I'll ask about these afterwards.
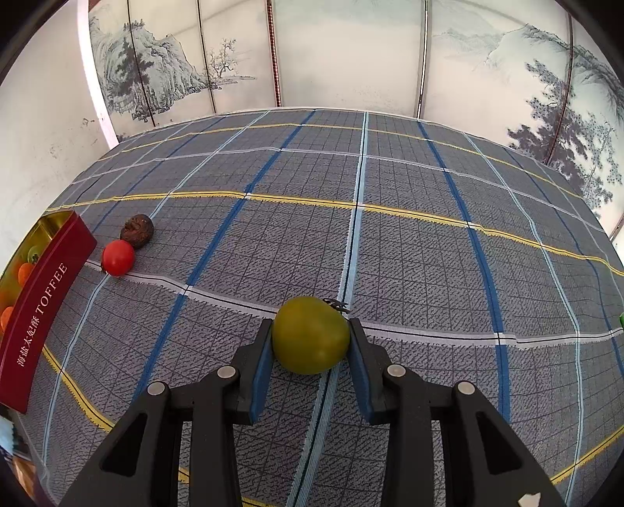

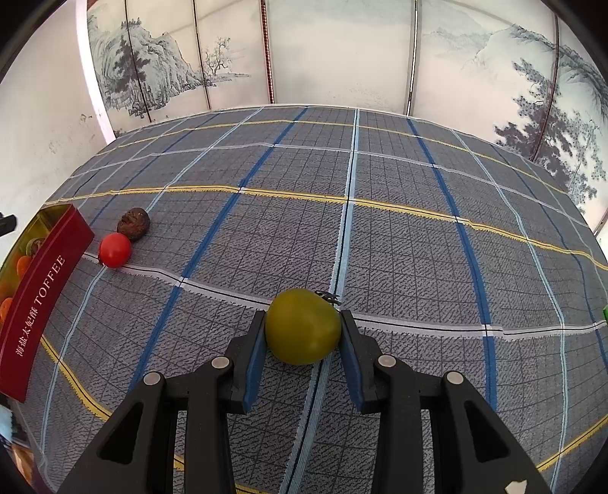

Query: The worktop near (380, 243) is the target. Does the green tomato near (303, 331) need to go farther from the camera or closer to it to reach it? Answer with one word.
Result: Farther.
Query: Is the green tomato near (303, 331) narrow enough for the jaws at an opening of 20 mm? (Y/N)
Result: N.
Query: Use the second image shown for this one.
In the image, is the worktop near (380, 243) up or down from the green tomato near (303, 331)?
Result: Up.
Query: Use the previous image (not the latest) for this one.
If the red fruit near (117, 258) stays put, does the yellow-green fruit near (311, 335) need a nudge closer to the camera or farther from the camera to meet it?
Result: Farther.
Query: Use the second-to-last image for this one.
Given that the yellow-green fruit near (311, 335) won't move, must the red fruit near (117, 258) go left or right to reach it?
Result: Right.
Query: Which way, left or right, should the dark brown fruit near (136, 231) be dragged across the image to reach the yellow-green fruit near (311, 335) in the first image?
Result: Right.
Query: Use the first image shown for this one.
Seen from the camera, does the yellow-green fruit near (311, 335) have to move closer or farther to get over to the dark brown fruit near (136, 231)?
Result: Farther.
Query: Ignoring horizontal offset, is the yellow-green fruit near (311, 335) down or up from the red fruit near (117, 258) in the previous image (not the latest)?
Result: Down.
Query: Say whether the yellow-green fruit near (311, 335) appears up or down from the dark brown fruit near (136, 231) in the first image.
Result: Down.
